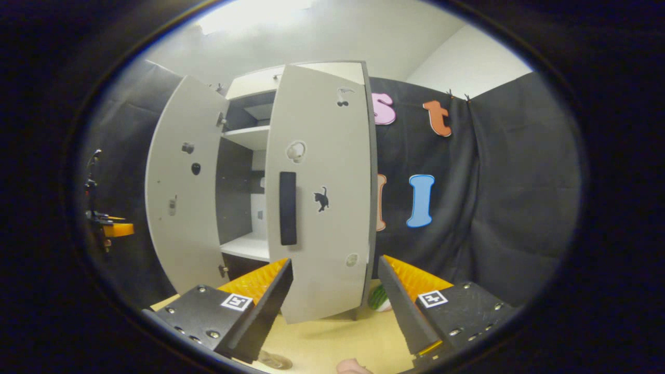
**Question:** Where along the depth axis is the half-open door seen at [319, 192], counting from the camera?
**Answer:** Approximately 360 millimeters

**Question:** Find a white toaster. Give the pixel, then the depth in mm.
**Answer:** White toaster not visible

**Question:** distance camera the surface at [283, 294]
**Answer:** Approximately 108 millimeters

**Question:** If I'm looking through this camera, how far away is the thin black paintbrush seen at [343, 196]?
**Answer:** Not in this picture

